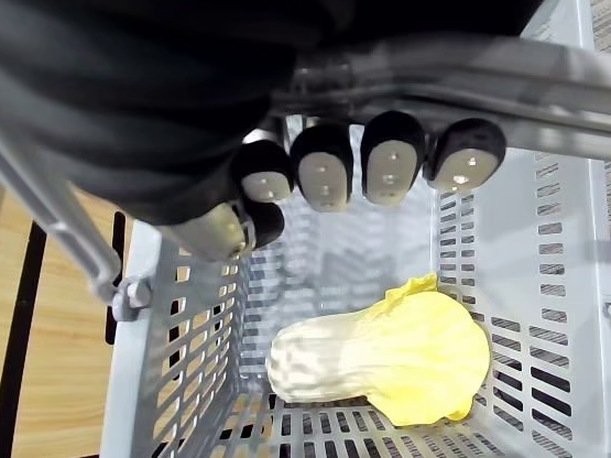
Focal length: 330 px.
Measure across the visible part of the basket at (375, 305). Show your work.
Real span ≈ 23.0 cm
Edges: (150, 307), (602, 304)
Span in the image = √((602 − 150)² + (307 − 304)²) = 452 px
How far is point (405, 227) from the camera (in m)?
0.363
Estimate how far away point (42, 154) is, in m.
0.064
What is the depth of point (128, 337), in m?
0.154
